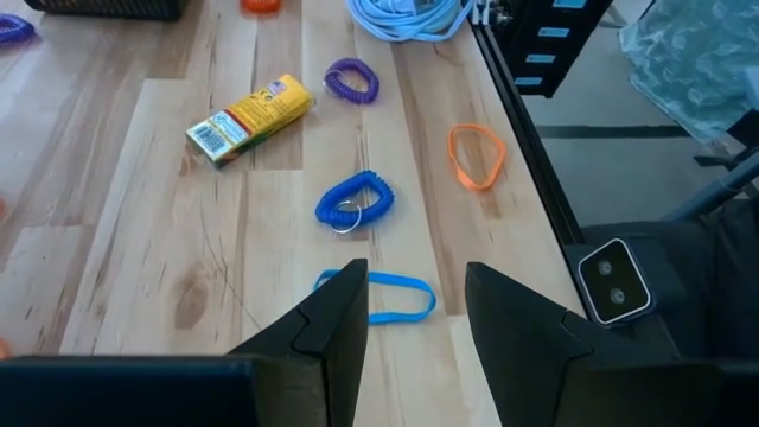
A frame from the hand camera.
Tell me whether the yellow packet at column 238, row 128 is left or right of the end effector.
Left
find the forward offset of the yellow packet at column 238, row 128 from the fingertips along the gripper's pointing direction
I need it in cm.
Approximately 19.7 cm
